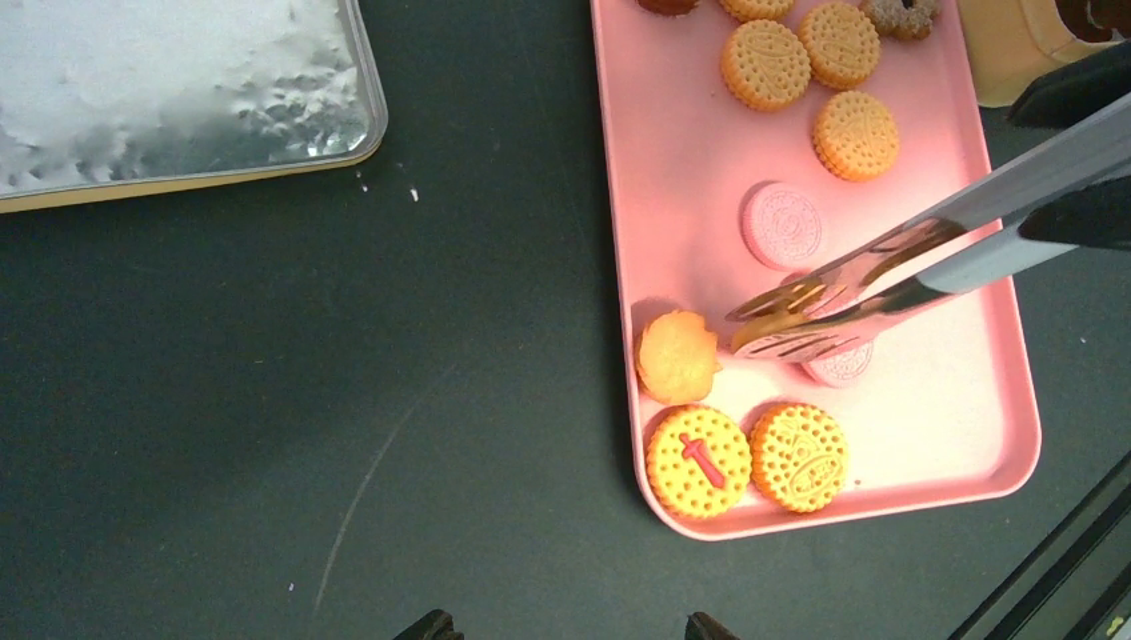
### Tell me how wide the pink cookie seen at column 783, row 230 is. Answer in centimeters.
Approx. 4.3 centimeters.

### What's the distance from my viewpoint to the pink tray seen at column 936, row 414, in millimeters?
Approx. 293 millimeters.

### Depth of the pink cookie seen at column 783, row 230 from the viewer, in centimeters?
Approx. 28.2 centimeters.

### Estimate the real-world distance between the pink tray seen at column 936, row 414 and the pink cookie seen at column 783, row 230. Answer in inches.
Approx. 4.9 inches.

